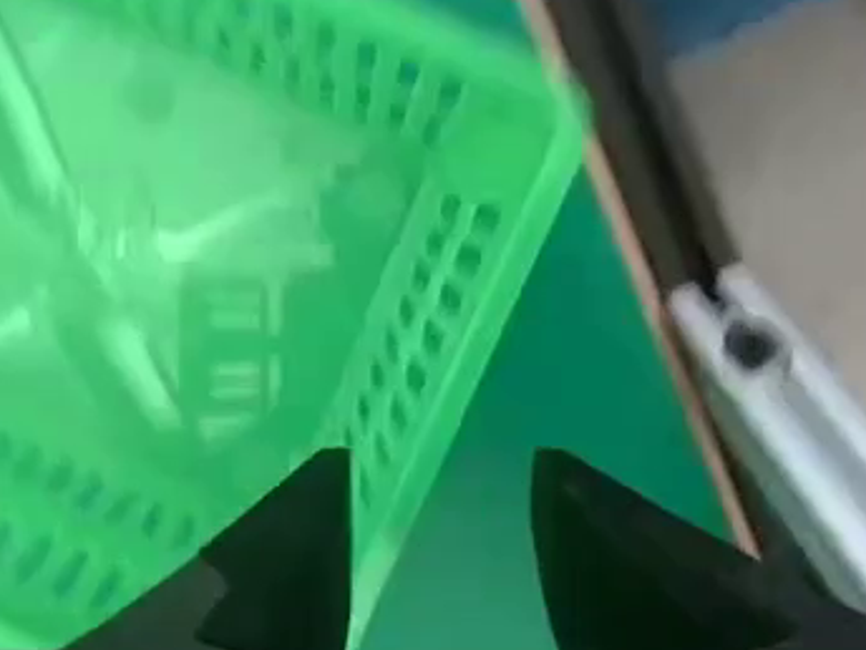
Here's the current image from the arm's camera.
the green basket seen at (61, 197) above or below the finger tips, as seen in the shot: Above.
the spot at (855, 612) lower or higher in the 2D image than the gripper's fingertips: Lower.
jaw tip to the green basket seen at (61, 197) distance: 0.121 metres.
